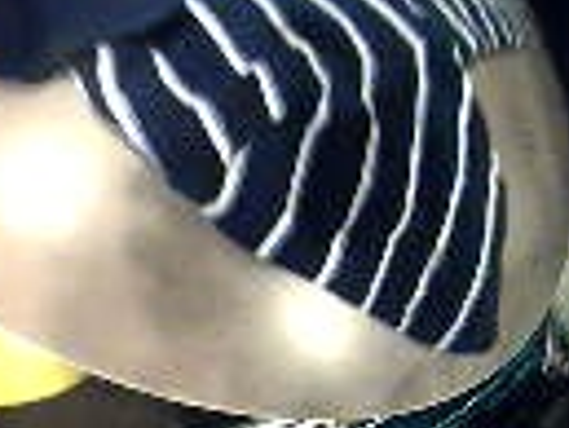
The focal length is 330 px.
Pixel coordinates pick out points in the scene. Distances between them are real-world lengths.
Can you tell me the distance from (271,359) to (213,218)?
0.079 metres

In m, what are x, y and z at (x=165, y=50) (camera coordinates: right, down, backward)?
(-0.041, -0.071, -0.141)

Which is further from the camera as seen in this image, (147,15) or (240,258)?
(240,258)

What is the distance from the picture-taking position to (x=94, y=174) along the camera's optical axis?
0.457ft

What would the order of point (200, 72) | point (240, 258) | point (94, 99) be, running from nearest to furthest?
point (94, 99)
point (200, 72)
point (240, 258)

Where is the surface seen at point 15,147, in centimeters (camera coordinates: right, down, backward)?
(-11.8, -3.9, -12.5)

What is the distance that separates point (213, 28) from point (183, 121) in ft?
0.151

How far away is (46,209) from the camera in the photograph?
0.132 meters

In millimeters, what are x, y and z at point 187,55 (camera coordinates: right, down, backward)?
(-32, -67, -141)

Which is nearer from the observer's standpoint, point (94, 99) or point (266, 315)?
point (94, 99)

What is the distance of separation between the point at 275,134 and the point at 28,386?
55.1cm

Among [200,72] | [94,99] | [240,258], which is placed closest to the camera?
[94,99]

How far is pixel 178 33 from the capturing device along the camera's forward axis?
141 mm

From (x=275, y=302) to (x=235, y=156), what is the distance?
0.070 m

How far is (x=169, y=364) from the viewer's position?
15.7 cm

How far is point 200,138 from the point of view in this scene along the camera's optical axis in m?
0.132

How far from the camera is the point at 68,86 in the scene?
13.3 cm

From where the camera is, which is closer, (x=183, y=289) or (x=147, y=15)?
(x=147, y=15)

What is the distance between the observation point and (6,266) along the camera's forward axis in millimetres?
126

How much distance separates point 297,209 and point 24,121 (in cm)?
13.0

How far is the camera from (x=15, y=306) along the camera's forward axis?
5.06 inches

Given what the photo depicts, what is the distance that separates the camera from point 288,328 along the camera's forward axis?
0.174 meters

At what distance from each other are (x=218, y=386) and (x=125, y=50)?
0.534 feet
